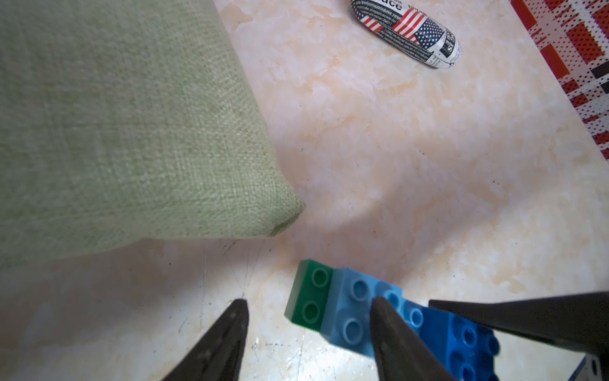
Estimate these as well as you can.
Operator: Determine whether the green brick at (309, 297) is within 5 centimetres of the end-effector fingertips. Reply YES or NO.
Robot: YES
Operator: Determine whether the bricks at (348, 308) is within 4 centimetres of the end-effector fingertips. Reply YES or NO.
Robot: YES
